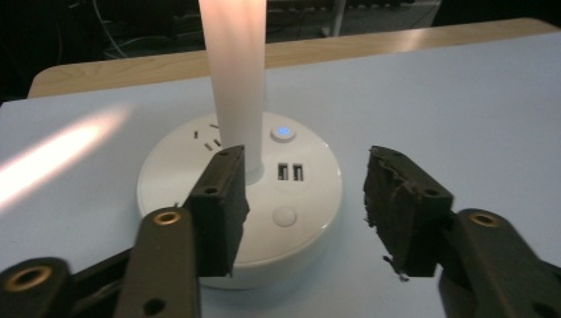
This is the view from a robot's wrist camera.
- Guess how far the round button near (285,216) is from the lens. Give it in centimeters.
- 14.7 cm
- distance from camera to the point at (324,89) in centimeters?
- 28.2 cm
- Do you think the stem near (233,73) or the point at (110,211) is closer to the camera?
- the stem near (233,73)
